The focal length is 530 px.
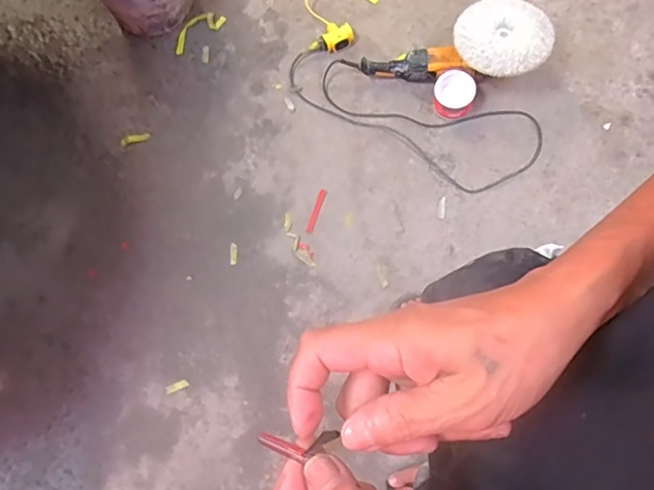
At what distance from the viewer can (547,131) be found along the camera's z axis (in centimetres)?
141.5

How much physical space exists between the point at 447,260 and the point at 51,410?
1.07 m

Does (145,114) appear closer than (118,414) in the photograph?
No

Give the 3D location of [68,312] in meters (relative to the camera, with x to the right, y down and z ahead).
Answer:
(-0.686, 0.180, 1.402)

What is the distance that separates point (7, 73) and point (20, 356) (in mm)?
773

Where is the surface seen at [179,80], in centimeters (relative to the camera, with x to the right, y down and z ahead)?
(-41.9, -46.7, 150.5)

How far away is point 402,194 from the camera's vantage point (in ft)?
4.61

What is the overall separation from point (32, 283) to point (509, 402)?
1453 millimetres

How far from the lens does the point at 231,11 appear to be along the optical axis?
5.089 ft

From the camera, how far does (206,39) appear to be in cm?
153.9

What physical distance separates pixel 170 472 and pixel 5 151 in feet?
3.18

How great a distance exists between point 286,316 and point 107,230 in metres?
0.54

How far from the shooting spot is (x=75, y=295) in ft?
4.62

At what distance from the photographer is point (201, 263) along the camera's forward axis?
1.39 metres

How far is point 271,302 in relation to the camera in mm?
1361

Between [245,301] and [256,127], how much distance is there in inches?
18.93

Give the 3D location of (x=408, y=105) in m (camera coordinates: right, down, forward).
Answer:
(0.226, -0.385, 1.457)

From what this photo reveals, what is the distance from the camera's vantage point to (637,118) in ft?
4.61

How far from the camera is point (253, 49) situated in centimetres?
151.5
